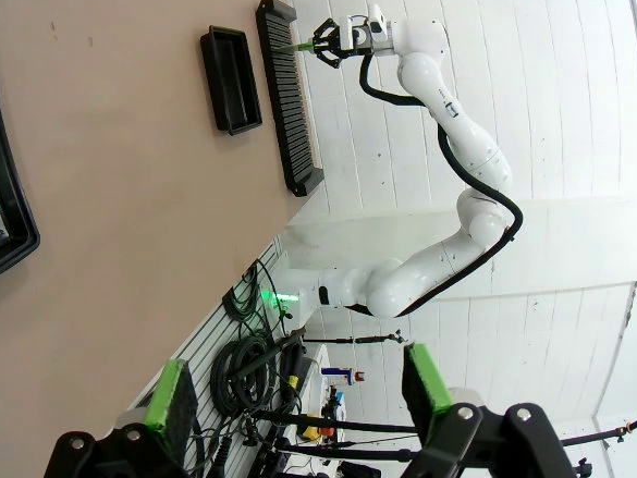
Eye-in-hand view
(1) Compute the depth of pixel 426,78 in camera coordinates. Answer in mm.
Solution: Maybe 829 mm.
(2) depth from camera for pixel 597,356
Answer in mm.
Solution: Roughly 2116 mm.
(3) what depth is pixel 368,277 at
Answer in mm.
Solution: The depth is 1111 mm.
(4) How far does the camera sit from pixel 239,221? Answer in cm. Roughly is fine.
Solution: I'd estimate 70 cm.
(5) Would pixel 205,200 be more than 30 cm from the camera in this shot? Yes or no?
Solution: Yes
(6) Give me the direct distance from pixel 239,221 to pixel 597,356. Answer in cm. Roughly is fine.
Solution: Roughly 262 cm.
